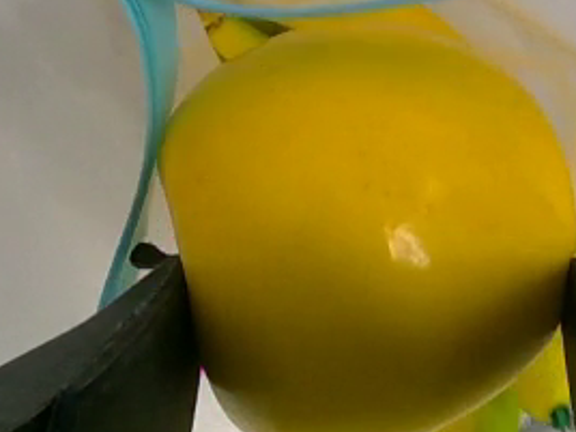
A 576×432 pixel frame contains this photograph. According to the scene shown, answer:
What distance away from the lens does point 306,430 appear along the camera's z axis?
0.448 ft

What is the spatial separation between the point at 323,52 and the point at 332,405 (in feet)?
0.183

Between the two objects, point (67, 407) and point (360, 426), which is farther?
point (360, 426)

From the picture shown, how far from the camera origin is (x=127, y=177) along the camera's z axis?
0.355 metres

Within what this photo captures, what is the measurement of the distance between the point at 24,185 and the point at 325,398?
24.0 centimetres

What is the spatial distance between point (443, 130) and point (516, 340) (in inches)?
1.45

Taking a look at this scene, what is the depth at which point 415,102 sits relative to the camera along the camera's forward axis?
0.128 m

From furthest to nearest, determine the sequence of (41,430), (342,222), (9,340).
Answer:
(9,340)
(342,222)
(41,430)

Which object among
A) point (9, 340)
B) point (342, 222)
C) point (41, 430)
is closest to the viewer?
point (41, 430)

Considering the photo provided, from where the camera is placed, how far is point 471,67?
136mm

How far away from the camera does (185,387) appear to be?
0.135 meters

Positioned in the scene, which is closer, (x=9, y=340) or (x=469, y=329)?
(x=469, y=329)

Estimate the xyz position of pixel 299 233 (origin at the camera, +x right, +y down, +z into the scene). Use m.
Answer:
(0.002, 0.002, 0.124)

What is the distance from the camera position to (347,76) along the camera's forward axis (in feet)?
0.426

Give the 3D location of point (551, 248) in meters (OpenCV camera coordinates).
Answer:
(0.043, 0.005, 0.132)

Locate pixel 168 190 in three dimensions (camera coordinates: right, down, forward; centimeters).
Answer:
(-1.9, -0.4, 13.7)

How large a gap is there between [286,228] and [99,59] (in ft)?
0.815

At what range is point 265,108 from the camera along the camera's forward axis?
0.129 m

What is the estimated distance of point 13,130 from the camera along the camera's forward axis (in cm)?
34.1

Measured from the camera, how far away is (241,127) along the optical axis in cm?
12.9

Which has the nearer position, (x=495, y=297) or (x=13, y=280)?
(x=495, y=297)

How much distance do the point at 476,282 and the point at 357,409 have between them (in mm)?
27
